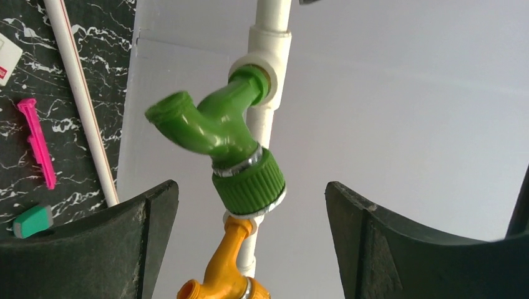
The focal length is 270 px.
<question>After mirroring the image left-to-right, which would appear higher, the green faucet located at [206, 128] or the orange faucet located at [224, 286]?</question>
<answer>the green faucet</answer>
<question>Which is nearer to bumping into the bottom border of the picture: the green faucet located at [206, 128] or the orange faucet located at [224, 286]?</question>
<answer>the orange faucet</answer>
